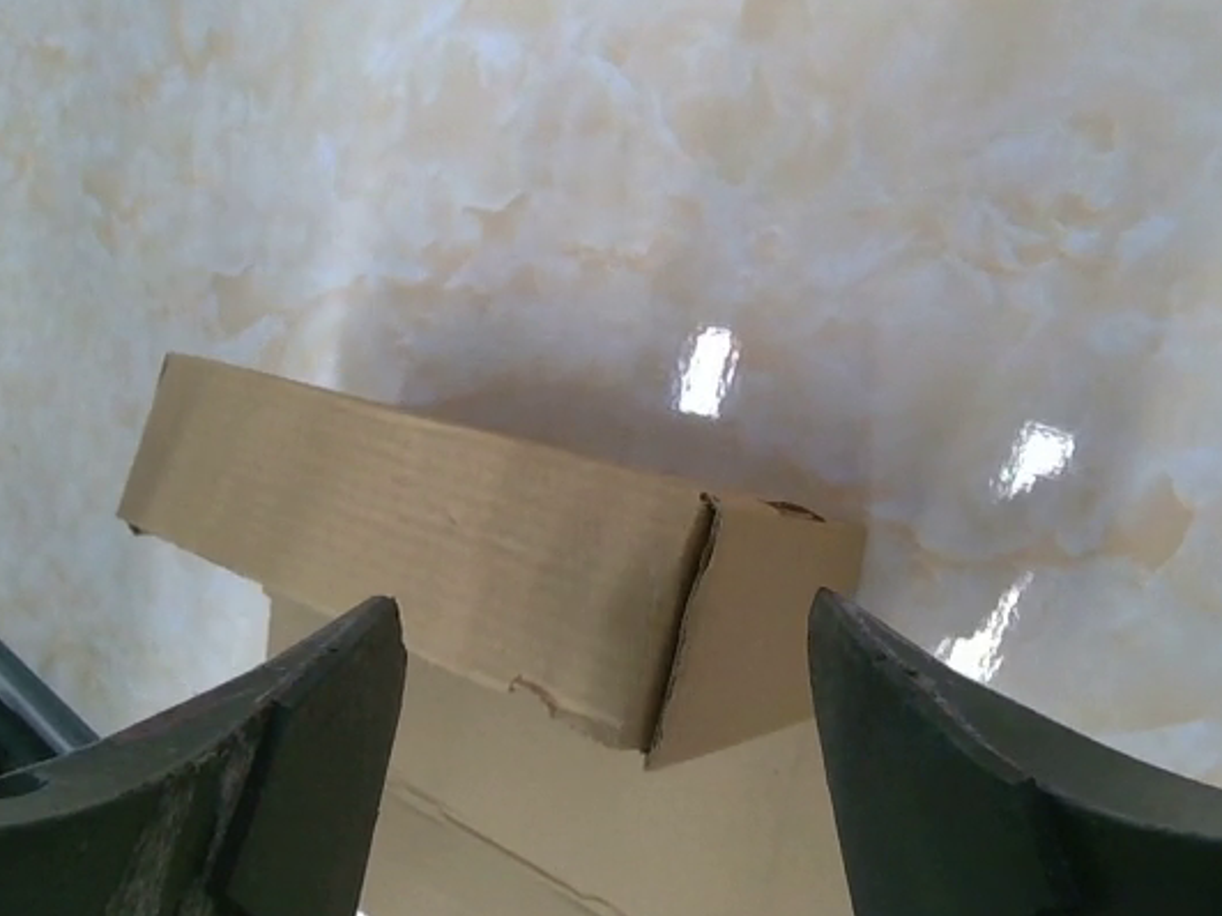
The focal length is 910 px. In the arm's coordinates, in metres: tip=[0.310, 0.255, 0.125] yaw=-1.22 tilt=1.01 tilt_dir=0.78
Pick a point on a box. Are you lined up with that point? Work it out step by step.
Box: pixel (613, 896)
Spot straight below the gripper: (665, 602)
Offset right in the picture ≈ -0.077 m
Offset up in the picture ≈ -0.109 m
Picture right, in the arm's axes = (cos(yaw), sin(yaw)) = (cos(-1.22), sin(-1.22)) = (0.344, -0.939)
Picture up, in the arm's axes = (-sin(yaw), cos(yaw)) = (0.939, 0.344)
Move = offset right × picture right + offset up × picture up = -0.077 × (0.344, -0.939) + (-0.109) × (0.939, 0.344) = (-0.129, 0.035) m
Goal = tip + move = (0.310, 0.255) + (-0.129, 0.035) = (0.181, 0.290) m
Length of the move = √((-0.129)² + 0.035²) = 0.134 m
Lined up (within 0.02 m)? 0.134 ≥ 0.02, so no
